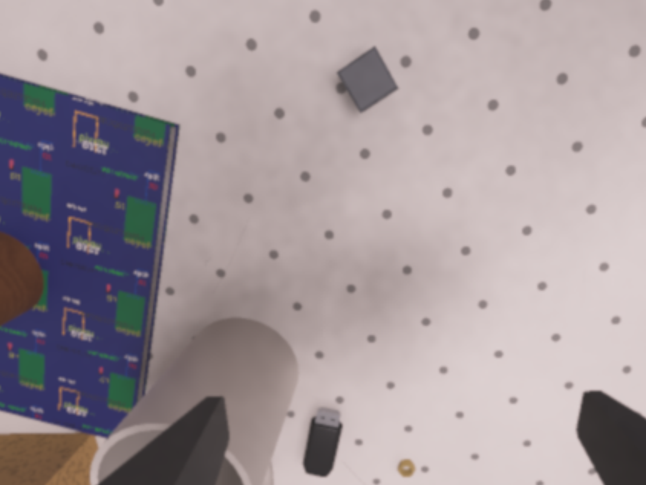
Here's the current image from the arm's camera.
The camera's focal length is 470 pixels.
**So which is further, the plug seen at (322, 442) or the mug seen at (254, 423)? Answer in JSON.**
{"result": "plug"}

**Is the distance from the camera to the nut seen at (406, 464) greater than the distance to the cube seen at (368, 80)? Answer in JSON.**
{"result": true}

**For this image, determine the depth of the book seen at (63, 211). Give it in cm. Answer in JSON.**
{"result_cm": 25.6}

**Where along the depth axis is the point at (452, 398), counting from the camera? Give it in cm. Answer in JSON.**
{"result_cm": 26.6}

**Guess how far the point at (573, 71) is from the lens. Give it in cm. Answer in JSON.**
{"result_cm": 21.2}

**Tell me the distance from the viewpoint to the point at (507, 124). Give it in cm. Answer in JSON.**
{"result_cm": 22.3}

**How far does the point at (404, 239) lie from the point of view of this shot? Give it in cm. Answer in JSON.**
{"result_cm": 24.5}

